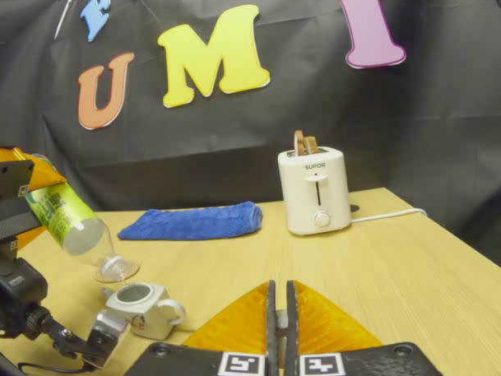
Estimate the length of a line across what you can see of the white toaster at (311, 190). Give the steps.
Real span ≈ 12.0 cm
Endpoints: (283, 194), (347, 185)
Apparent span = √((347 - 283)² + (194 - 185)²) = 65 px
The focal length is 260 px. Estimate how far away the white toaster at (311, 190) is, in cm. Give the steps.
Distance from the camera = focal length · real span / apparent span = 260 · 12.0 / 65 = 48.0 cm
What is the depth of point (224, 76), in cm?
70.5
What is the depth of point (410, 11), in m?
0.532
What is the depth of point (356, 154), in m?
0.683
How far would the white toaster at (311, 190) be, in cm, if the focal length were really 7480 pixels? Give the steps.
Distance from the camera = focal length · real span / apparent span = 7480 · 12.0 / 65 = 1380.9 cm
